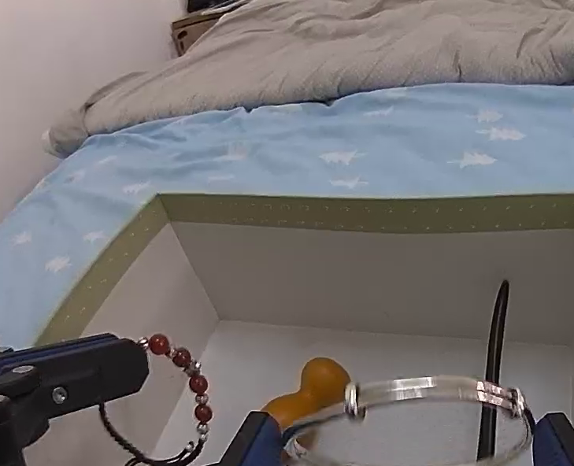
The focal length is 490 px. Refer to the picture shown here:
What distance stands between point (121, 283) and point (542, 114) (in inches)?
17.13

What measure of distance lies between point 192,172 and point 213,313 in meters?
0.256

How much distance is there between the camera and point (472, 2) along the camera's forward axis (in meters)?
0.706

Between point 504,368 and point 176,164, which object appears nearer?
point 504,368

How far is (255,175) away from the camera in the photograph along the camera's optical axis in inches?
19.55

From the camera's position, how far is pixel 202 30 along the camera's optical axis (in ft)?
5.105

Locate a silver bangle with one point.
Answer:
(430, 430)

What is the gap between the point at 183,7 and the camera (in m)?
1.653

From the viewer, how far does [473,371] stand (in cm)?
24.2

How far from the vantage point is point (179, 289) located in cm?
29.8

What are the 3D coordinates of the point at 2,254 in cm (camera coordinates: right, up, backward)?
(-38.1, -1.4, -56.1)

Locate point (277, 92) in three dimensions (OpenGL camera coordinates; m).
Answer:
(-0.018, 0.188, -0.635)

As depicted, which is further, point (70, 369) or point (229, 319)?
point (229, 319)

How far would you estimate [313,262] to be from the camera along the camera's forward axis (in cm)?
25.6

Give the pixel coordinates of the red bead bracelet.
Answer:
[194,380]

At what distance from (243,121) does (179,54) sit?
119.2 centimetres

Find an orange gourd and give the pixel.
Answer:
[321,380]

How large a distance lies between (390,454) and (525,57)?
0.498 metres

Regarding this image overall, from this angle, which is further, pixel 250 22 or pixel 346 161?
pixel 250 22

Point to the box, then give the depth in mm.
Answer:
(374, 211), 218 mm

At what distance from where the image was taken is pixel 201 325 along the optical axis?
316 mm

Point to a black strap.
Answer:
[486,439]
